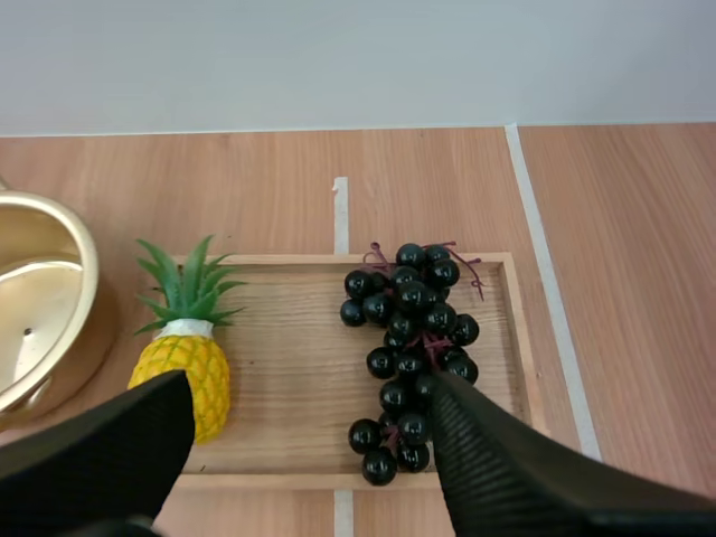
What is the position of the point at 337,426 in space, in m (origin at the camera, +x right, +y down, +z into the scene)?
(-0.016, 0.102, 0.287)

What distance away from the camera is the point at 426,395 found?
0.253 meters

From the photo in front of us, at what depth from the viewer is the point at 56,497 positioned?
2.62 inches

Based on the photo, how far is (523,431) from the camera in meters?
0.081

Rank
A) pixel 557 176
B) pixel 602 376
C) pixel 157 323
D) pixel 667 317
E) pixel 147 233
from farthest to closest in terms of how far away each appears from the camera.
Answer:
1. pixel 557 176
2. pixel 147 233
3. pixel 667 317
4. pixel 602 376
5. pixel 157 323

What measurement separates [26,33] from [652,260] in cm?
51.7

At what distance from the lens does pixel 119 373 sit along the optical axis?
1.026ft

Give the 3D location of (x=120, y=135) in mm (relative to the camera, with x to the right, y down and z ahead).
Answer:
(-232, -132, 415)

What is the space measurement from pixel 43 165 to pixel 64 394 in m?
0.234

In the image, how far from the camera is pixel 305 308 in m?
0.325

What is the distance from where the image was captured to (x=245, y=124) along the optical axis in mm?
409

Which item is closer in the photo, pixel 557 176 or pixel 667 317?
pixel 667 317

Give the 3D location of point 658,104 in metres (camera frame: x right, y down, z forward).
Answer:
(0.277, -0.157, 0.399)

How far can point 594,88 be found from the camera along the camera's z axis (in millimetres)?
381

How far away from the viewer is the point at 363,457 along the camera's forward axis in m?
0.279

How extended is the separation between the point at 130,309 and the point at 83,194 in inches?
5.15

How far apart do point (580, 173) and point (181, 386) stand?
39.1 centimetres

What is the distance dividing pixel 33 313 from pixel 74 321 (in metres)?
0.110

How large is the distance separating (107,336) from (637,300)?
15.73 inches

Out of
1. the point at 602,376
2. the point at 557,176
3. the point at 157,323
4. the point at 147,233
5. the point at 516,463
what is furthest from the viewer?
the point at 557,176

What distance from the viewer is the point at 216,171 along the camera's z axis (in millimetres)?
396

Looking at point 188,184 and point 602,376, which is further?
point 188,184

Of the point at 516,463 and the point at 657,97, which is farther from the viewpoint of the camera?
the point at 657,97
